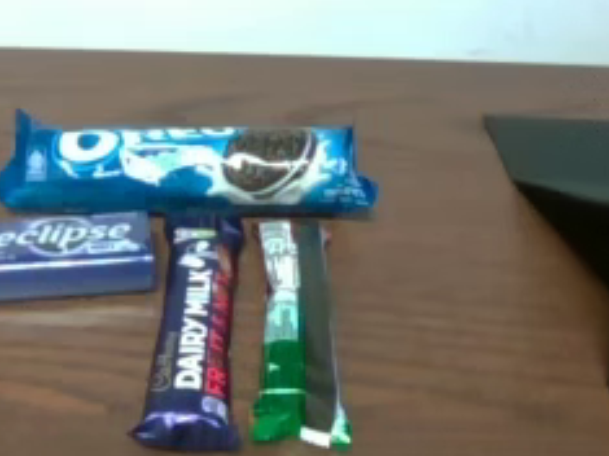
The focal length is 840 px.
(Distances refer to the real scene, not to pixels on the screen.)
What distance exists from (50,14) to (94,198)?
27.1 cm

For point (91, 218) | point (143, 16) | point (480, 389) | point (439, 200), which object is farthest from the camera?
point (143, 16)

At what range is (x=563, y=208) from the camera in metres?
0.470

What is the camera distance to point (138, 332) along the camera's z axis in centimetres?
36.2

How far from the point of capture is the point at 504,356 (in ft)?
1.216

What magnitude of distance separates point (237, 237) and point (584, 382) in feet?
0.540

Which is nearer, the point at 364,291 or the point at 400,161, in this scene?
the point at 364,291

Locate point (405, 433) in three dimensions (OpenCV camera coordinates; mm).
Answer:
(39, 81, 327)

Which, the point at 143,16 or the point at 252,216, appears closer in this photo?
the point at 252,216

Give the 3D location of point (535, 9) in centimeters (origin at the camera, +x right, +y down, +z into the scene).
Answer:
(16.7, -15.9, 64.4)

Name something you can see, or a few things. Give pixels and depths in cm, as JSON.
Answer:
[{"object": "Oreo pack", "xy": [182, 159], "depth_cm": 41.1}]

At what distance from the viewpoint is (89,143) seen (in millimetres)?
414

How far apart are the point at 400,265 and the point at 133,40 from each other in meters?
0.320

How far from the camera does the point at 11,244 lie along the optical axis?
14.50 inches

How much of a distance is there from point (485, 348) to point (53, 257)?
0.194 m

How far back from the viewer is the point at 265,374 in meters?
0.321

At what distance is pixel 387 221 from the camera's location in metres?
0.451

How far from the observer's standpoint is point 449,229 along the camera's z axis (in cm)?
45.0
